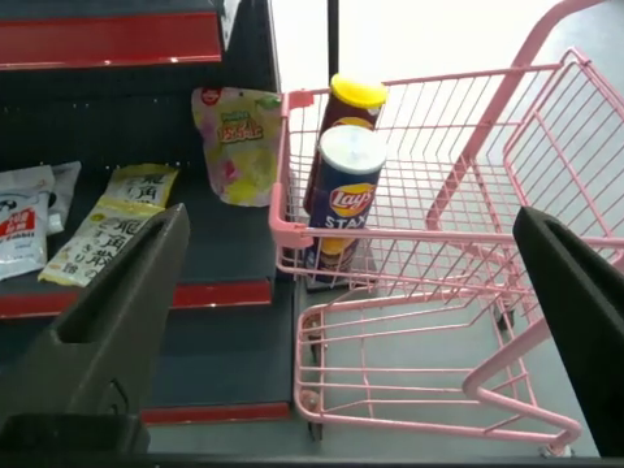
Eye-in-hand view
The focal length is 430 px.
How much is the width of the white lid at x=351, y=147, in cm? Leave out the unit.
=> 6.7
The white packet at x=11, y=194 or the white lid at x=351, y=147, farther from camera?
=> white packet
